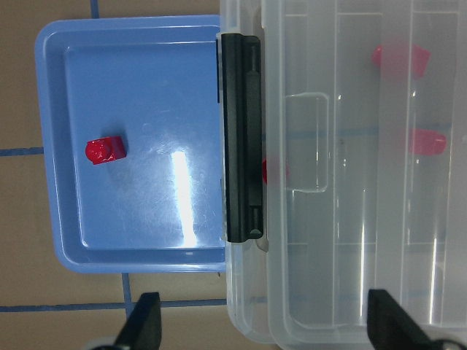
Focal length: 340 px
The distance separating the hollow red cube-like block @ [104, 149] from the fingertips is 33 cm.
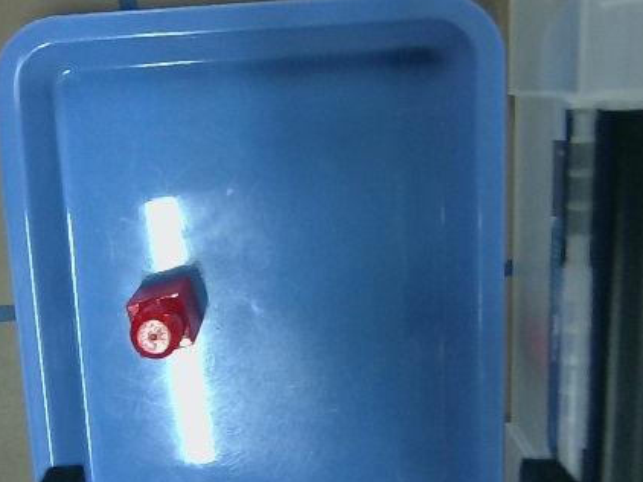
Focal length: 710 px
The distance separating the knob-topped red block from the fingertips is 21 cm.
